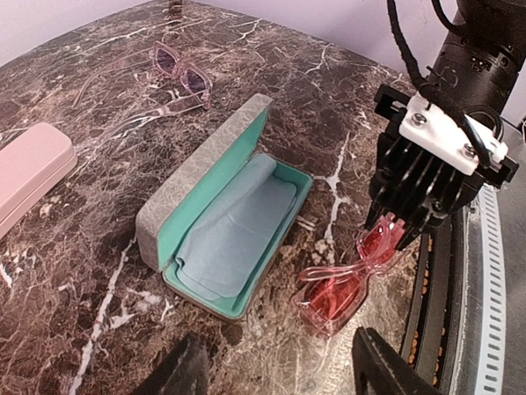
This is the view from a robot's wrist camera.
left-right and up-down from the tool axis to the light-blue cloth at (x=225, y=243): left 43mm; down 54mm
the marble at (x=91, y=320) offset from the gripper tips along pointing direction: 58mm
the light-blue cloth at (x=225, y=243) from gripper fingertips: 154mm
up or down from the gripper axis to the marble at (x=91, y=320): down
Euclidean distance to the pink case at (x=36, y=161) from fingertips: 268mm
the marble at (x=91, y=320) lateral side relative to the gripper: left
